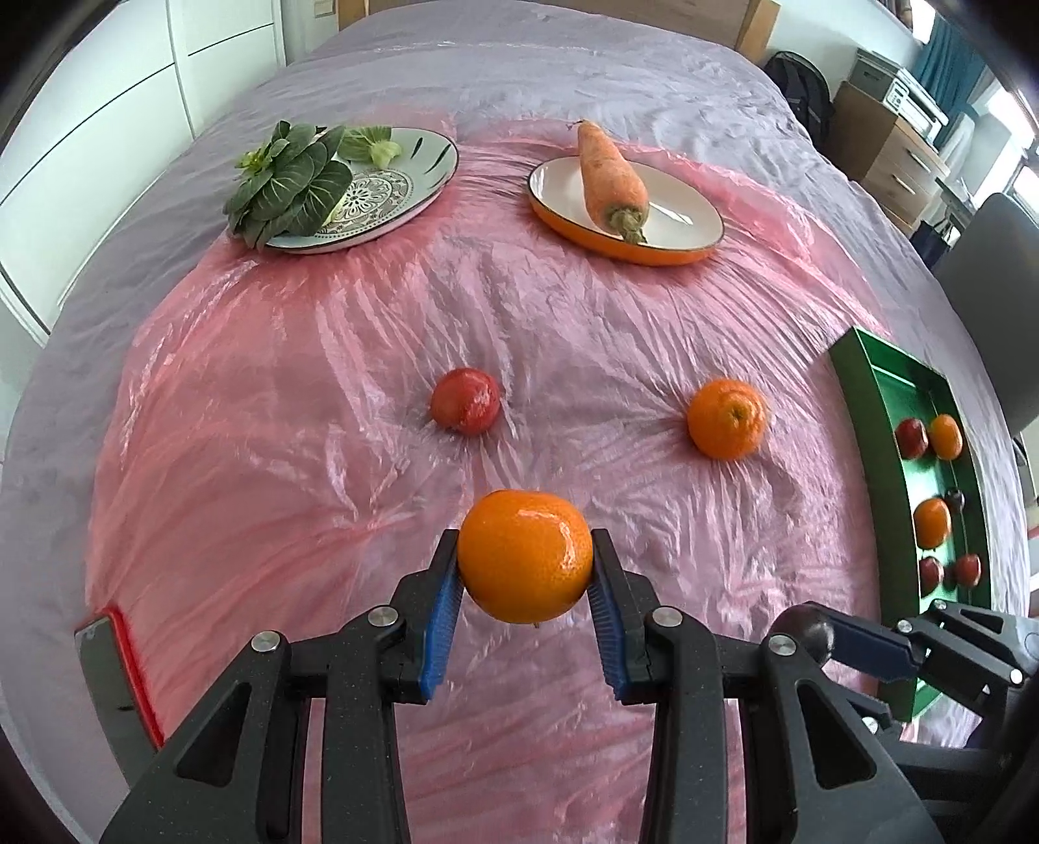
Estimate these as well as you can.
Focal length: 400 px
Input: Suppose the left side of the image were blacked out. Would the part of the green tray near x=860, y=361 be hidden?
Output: no
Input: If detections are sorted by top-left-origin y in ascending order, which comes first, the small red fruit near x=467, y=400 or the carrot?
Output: the carrot
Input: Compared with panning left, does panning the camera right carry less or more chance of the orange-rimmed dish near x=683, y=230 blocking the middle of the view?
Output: more
